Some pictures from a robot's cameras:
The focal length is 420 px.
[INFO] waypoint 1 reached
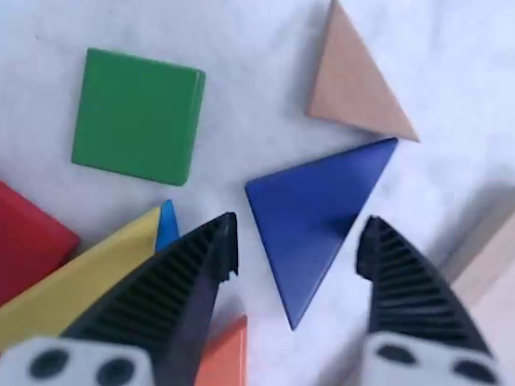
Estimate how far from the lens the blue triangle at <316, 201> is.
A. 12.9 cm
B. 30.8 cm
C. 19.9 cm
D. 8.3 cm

A

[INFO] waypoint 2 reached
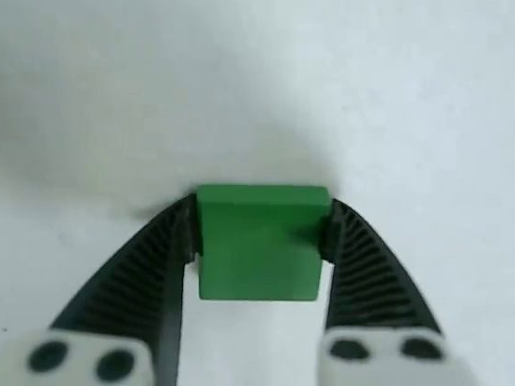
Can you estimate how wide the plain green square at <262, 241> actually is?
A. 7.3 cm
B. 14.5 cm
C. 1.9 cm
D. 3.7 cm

D

